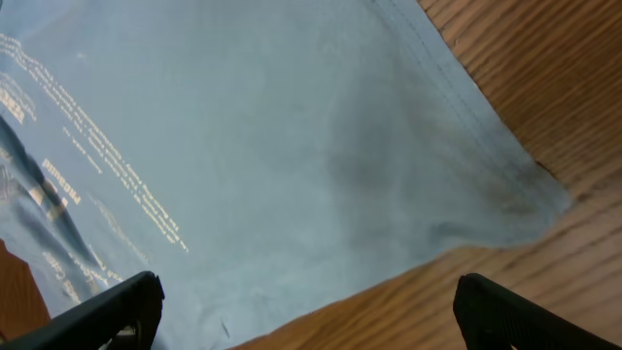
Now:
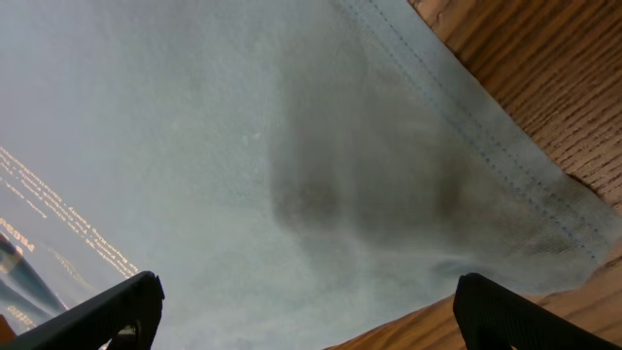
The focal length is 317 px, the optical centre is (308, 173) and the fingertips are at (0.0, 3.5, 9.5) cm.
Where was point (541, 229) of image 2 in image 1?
[512, 197]
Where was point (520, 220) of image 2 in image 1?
[498, 189]
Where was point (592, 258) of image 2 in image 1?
[546, 221]
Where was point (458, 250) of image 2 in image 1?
[451, 211]
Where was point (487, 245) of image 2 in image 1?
[473, 207]
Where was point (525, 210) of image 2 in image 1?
[502, 183]
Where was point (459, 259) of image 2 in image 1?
[452, 220]
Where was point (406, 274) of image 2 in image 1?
[410, 234]
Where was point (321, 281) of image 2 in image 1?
[338, 238]
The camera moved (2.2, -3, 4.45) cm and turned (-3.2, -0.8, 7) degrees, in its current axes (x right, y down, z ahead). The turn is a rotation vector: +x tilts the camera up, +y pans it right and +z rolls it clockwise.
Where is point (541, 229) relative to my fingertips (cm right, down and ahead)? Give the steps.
Match in image 1: (512, 197)
Lens distortion: small
Corrected for the turn = (512, 197) rotated by (3.2, 0.8, -7) degrees = (519, 154)
Parallax in y = 154 - 229 = -75 px
Pixels from centre = 154 - 173 = -19 px
Depth = (focal length * move down - pixels from centre * move ahead) / parallax = (317 * (-3) - (-19) * 4.45) / (-75) = (-951 - (-84.55)) / (-75) = -866.45 / (-75) = 11.6 cm
Right of the camera: about 8.7 cm
Down from the camera: about 2.1 cm
Offset = (right, down, depth) - fingertips = (8.7, 2.1, 11.6) - (0.0, 3.5, 9.5) = (8.7, -1.4, 2.1) cm
Between the fingers? no
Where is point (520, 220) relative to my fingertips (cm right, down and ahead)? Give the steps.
Match in image 1: (498, 189)
Lens distortion: small
Corrected for the turn = (498, 189) rotated by (3.2, 0.8, -7) degrees = (504, 148)
Parallax in y = 148 - 220 = -72 px
Pixels from centre = 148 - 173 = -25 px
Depth = (focal length * move down - pixels from centre * move ahead) / parallax = (317 * (-3) - (-25) * 4.45) / (-72) = (-951 - (-111.25)) / (-72) = -839.75 / (-72) = 11.7 cm
Right of the camera = (x - centre x) * depth / focal length = (520 - 308) * 11.7 / 317 = 7.8 cm
Down from the camera = (y - centre y) * depth / focal length = (220 - 173) * 11.7 / 317 = 1.7 cm
Offset = (right, down, depth) - fingertips = (7.8, 1.7, 11.7) - (0.0, 3.5, 9.5) = (7.8, -1.8, 2.2) cm
Between the fingers? no
